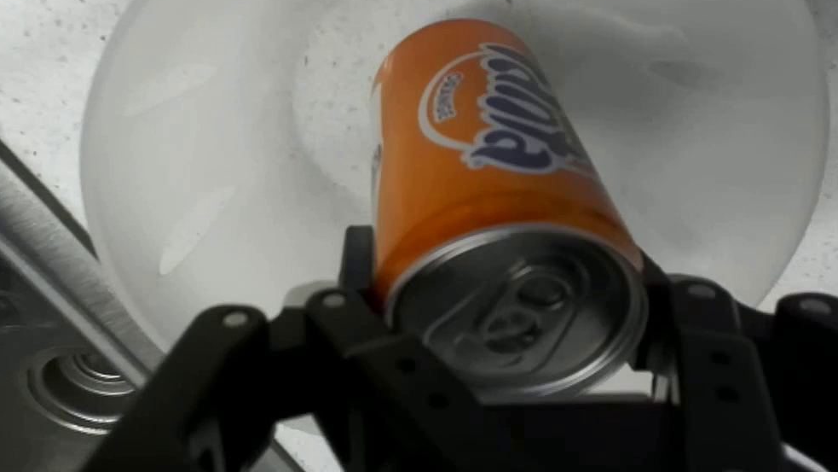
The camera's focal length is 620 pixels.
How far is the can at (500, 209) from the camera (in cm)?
14.1
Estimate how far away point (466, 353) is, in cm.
14.2
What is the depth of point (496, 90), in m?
0.160
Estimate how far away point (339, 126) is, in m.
0.254
